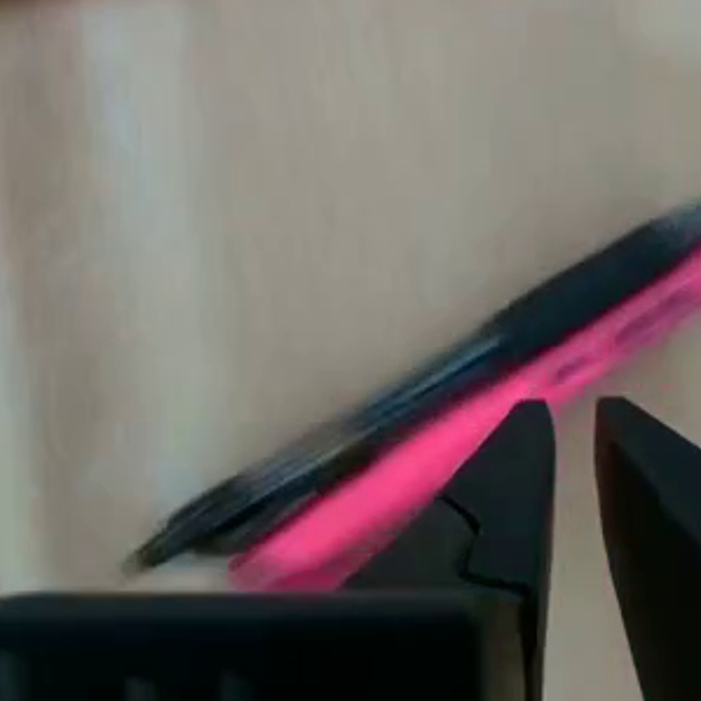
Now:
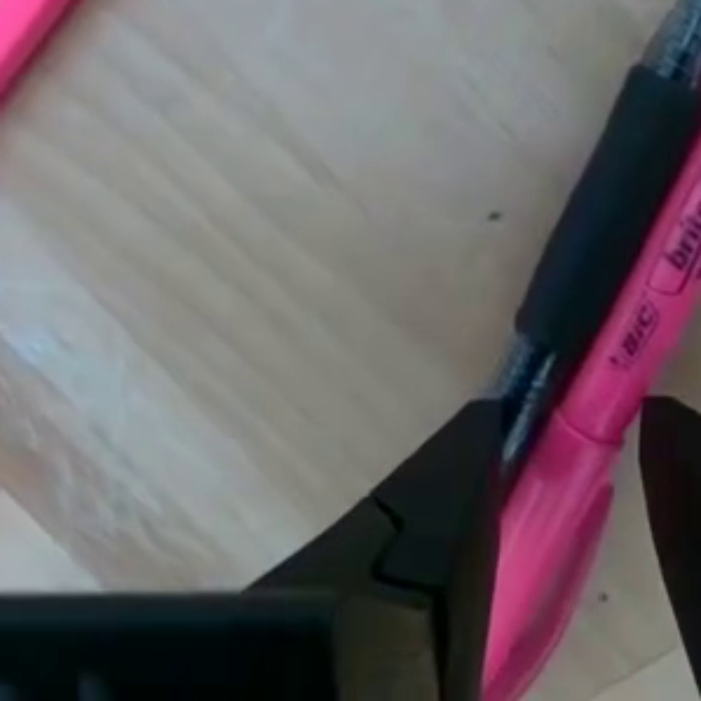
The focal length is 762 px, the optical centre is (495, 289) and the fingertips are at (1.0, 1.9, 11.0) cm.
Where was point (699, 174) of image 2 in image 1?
[652, 297]
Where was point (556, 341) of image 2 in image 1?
[511, 347]
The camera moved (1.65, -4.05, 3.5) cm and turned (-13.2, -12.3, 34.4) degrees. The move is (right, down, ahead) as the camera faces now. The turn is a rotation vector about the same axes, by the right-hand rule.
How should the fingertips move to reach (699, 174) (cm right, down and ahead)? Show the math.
Same point in image 1: (652, 297)
Lens distortion: small
Corrected for the turn = (652, 297) rotated by (13.2, 12.3, -34.4) degrees = (752, -30)
Shift in y = -30 - 174 = -204 px
Pixels from centre = -30 - 289 = -319 px
Depth = (focal length * move down - pixels from centre * move ahead) / shift = (762 * (-4.05) - (-319) * 3.5) / (-204) = (-3086.1 - (-1116.5)) / (-204) = -1969.6 / (-204) = 9.7 cm
Right of the camera = (x - centre x) * depth / focal length = (699 - 495) * 9.7 / 762 = 2.6 cm
Down from the camera = (y - centre y) * depth / focal length = (174 - 289) * 9.7 / 762 = -1.5 cm
Offset = (right, down, depth) - fingertips = (2.6, -1.5, 9.7) - (1.0, 1.9, 11.0) = (1.6, -3.4, -1.3) cm
Between the fingers? no
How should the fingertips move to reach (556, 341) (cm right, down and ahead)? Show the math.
Same point in image 1: (511, 347)
Lens distortion: small
Corrected for the turn = (511, 347) rotated by (13.2, 12.3, -34.4) degrees = (649, 110)
Shift in y = 110 - 341 = -231 px
Pixels from centre = 110 - 289 = -179 px
Depth = (focal length * move down - pixels from centre * move ahead) / shift = (762 * (-4.05) - (-179) * 3.5) / (-231) = (-3086.1 - (-626.5)) / (-231) = -2459.6 / (-231) = 10.6 cm
Right of the camera = (x - centre x) * depth / focal length = (556 - 495) * 10.6 / 762 = 0.8 cm
Down from the camera = (y - centre y) * depth / focal length = (341 - 289) * 10.6 / 762 = 0.7 cm
Offset = (right, down, depth) - fingertips = (0.8, 0.7, 10.6) - (1.0, 1.9, 11.0) = (-0.2, -1.2, -0.4) cm
Between the fingers? maybe
